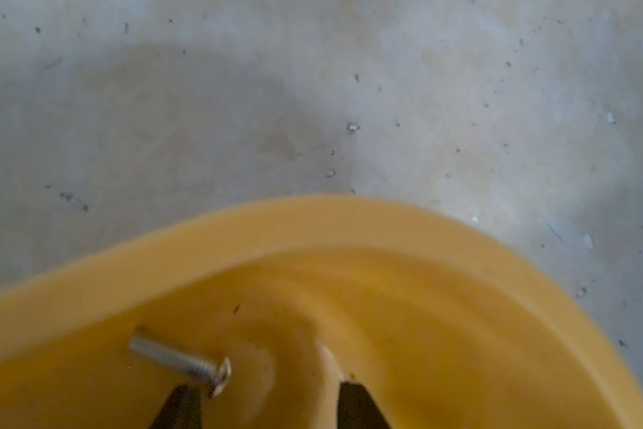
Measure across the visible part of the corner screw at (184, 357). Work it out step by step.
Actual span ≈ 2.3 cm
Edge pixels: (140, 333), (228, 382)
Span in the image = sqrt((228 - 140)^2 + (382 - 333)^2) = 101 px
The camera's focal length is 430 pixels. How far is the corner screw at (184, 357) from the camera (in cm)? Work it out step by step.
Depth = focal length * actual span / span in the image = 430 * 2.3 / 101 = 9.8 cm
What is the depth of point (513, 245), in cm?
12.7
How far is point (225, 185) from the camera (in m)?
0.109
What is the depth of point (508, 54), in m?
0.139
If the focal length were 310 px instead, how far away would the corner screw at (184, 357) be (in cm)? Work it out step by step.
Depth = focal length * actual span / span in the image = 310 * 2.3 / 101 = 7.1 cm
